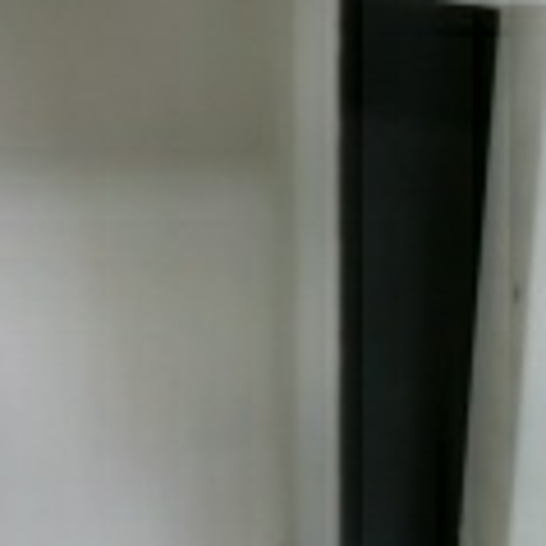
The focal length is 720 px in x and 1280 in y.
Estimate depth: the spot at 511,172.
Depth: 0.180 meters.
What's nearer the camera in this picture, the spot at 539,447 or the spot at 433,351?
The spot at 539,447 is closer to the camera.
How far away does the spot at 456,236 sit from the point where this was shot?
The camera is 0.194 meters from the spot at 456,236.
